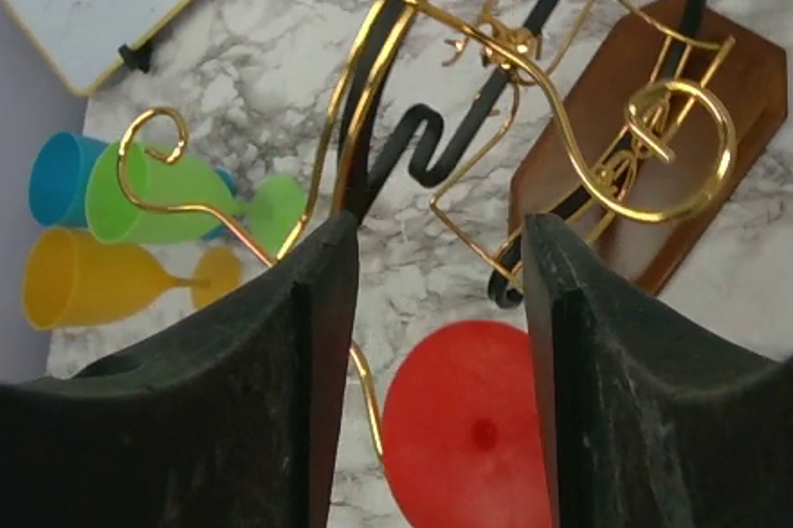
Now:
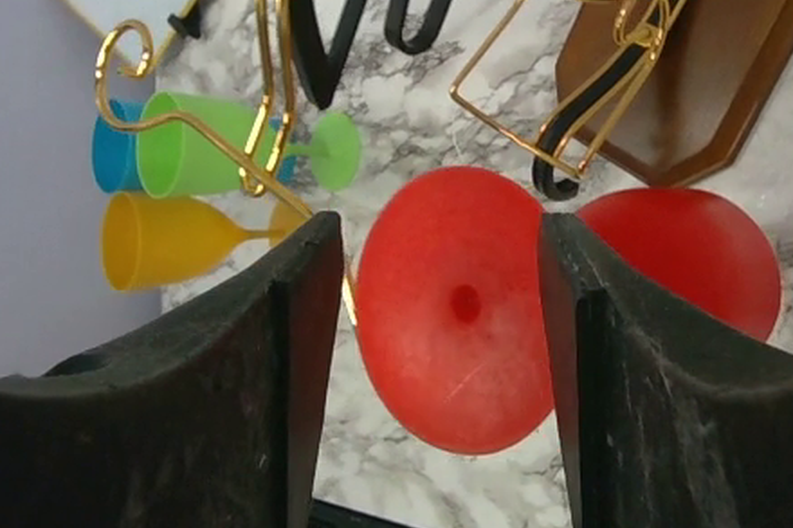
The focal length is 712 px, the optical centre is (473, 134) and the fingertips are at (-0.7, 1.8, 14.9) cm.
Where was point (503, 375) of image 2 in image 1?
[514, 502]
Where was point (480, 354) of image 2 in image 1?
[493, 479]
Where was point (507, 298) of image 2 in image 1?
[520, 435]
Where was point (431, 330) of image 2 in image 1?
[452, 452]
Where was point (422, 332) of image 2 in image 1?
[443, 453]
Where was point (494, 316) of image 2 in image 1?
[508, 449]
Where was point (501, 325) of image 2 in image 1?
[514, 457]
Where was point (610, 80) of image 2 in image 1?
[565, 211]
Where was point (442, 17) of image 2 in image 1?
[457, 159]
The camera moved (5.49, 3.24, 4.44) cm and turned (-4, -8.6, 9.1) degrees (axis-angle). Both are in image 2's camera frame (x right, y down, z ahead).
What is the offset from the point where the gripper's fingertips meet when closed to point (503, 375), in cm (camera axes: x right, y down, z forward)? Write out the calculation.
In image 1: (514, 502)
Lens distortion: small
With the camera's turn undone = (514, 502) rotated by (4, 8.6, -9.1) degrees = (673, 430)
Parallax in x = 673 − 503 = 170 px
Pixels from centre = 673 − 473 = 200 px
Depth = (focal length × move right − pixels from centre × move ahead) ÷ parallax = (712 × 5.49 − 200 × 4.44) ÷ 170 = (3908.88 − 888) ÷ 170 = 3020.88 ÷ 170 = 17.8 cm
Right of the camera = (x − centre x) × depth ÷ focal length = (503 − 473) × 17.8 ÷ 712 = 0.8 cm
Down from the camera = (y − centre y) × depth ÷ focal length = (375 − 134) × 17.8 ÷ 712 = 6.0 cm
From the fingertips = (right, down, depth) − fingertips = (0.8, 6.0, 17.8) − (-0.7, 1.8, 14.9) = (1.5, 4.2, 2.9) cm
Is that point where the fingertips would close? no
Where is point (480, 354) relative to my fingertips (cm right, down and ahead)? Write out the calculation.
In image 1: (493, 479)
Lens distortion: small
With the camera's turn undone = (493, 479) rotated by (4, 8.6, -9.1) degrees = (649, 410)
Parallax in x = 649 − 480 = 169 px
Pixels from centre = 649 − 473 = 176 px
Depth = (focal length × move right − pixels from centre × move ahead) ÷ parallax = (712 × 5.49 − 176 × 4.44) ÷ 169 = (3908.88 − 781.44) ÷ 169 = 3127.44 ÷ 169 = 18.5 cm
Right of the camera = (x − centre x) × depth ÷ focal length = (480 − 473) × 18.5 ÷ 712 = 0.2 cm
Down from the camera = (y − centre y) × depth ÷ focal length = (354 − 134) × 18.5 ÷ 712 = 5.7 cm
From the fingertips = (right, down, depth) − fingertips = (0.2, 5.7, 18.5) − (-0.7, 1.8, 14.9) = (0.9, 3.9, 3.6) cm
Is that point where the fingertips would close? no
